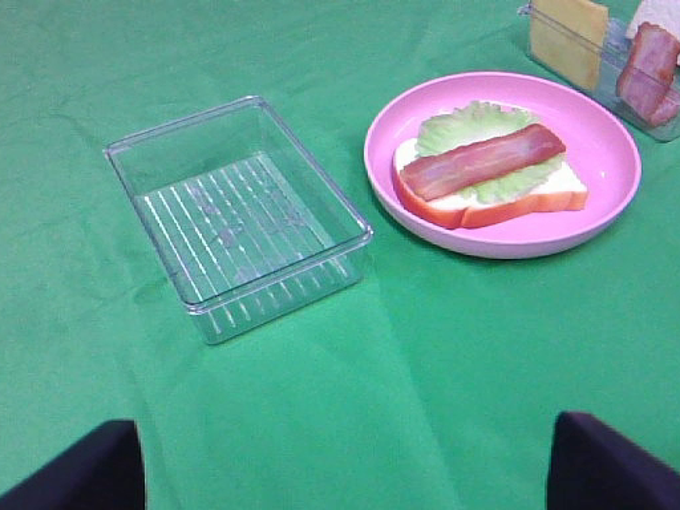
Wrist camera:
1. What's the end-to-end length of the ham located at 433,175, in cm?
12.7 centimetres
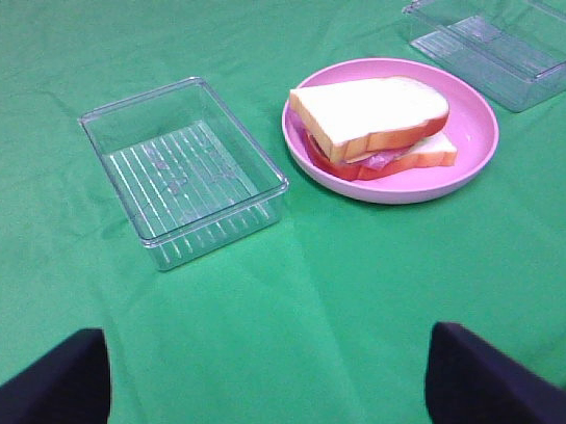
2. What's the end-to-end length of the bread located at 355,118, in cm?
13.5 centimetres
